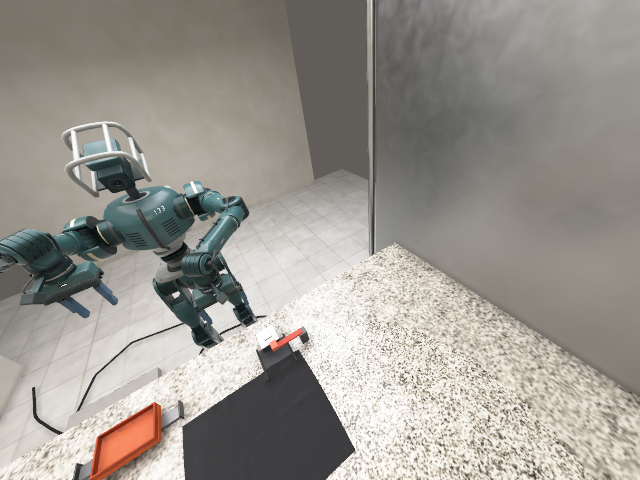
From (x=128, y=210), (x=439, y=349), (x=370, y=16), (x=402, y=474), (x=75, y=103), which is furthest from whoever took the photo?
(x=75, y=103)

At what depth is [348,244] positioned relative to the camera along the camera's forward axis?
2.652 meters

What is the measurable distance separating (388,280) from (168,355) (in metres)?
1.939

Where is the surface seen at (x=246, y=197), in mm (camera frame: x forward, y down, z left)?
(3612, -673, 1164)

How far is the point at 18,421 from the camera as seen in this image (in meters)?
1.635

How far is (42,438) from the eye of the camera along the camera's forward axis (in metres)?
1.529

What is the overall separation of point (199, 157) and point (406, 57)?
9.884ft

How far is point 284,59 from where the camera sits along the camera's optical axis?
118.18 inches

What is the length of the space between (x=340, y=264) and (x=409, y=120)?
1752mm

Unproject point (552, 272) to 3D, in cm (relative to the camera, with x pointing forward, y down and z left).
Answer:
(62.6, 8.9, -63.8)

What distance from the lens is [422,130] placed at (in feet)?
2.549

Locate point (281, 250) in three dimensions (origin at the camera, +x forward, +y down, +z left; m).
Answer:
(2.741, 0.126, 0.463)

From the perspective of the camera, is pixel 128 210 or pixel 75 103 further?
pixel 75 103

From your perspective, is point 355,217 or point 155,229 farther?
point 355,217

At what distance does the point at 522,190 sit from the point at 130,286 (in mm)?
3440

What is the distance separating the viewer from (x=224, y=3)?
97.25 inches

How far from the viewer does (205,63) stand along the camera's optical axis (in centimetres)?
261.8

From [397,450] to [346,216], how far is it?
8.849 ft

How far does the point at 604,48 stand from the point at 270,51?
340.1cm

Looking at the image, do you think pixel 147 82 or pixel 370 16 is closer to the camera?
pixel 370 16

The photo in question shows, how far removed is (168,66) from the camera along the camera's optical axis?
2.474m

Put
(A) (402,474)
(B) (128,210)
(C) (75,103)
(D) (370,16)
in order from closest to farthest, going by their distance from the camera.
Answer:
(A) (402,474) → (D) (370,16) → (B) (128,210) → (C) (75,103)

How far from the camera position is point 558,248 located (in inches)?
23.29
